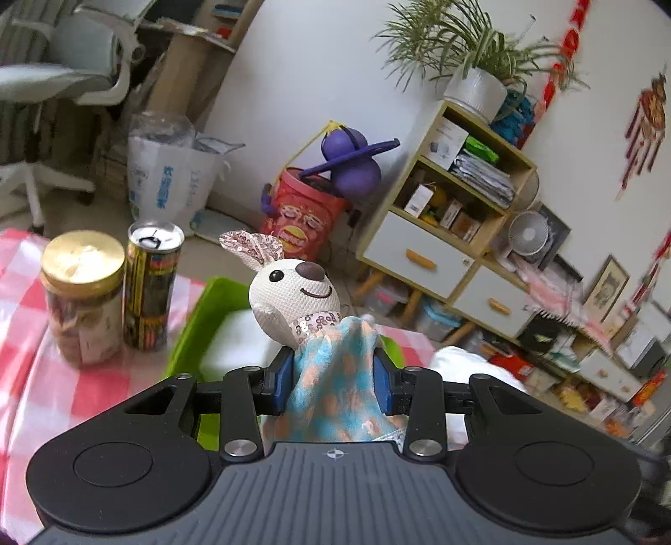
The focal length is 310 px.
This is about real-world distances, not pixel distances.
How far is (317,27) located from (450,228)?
3.113 ft

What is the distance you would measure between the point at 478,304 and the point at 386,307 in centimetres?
36.3

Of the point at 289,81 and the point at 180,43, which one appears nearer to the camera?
the point at 180,43

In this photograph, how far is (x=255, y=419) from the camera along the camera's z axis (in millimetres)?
72

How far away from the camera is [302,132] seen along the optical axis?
1122 mm

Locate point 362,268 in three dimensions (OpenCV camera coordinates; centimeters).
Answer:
(11.1, -5.9, 125.5)

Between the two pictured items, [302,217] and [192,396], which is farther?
[302,217]

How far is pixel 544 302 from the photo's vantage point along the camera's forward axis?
108.3 centimetres

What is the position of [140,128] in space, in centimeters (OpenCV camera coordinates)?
(-63.5, -50.8, 79.2)

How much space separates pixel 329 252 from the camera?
4.191ft

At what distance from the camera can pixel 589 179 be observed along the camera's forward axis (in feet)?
3.493

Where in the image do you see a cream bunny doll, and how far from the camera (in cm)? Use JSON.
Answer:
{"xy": [294, 294], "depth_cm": 14.8}

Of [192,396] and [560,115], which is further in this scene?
[560,115]

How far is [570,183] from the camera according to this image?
1091 mm

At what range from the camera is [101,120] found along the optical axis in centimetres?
106.5

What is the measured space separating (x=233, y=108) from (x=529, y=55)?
1.137 m

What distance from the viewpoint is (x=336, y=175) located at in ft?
3.247

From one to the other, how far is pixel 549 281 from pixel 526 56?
3.153 feet
